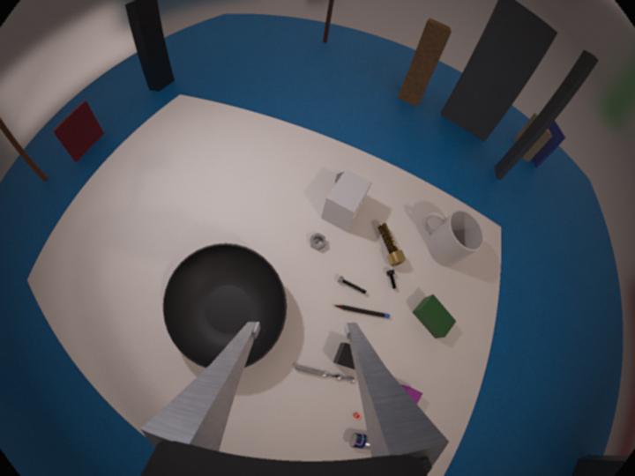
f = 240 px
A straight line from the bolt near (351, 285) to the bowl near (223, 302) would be 21.1 centimeters long.
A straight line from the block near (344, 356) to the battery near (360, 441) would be 14.5 centimeters long.
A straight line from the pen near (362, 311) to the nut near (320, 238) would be 14.6 centimeters long.
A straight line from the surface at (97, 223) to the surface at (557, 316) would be 259.8 centimeters long.
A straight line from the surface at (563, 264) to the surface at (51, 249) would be 312.2 centimeters long.
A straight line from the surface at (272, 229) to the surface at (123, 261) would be 31.0 centimeters long.
